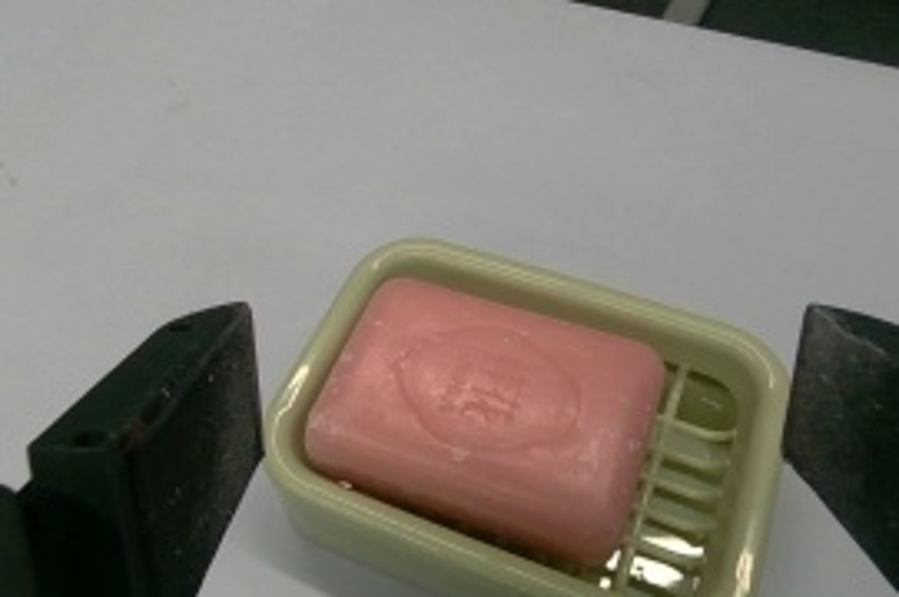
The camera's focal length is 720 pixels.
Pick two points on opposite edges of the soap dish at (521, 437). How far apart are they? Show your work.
Actual span ≈ 12.0 cm
Edges: (306, 351), (765, 535)
Span in the image = √((765 − 306)² + (535 − 351)²) = 495 px
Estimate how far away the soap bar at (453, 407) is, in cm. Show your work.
Actual span ≈ 7.6 cm
Edges: (328, 372), (641, 461)
Span in the image = √((641 − 328)² + (461 − 372)²) = 325 px
Distance = focal length × actual span ÷ span in the image = 720 × 7.6 ÷ 325 = 16.8 cm
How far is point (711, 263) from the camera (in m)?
0.243
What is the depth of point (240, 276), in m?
0.249
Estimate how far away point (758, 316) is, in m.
0.231
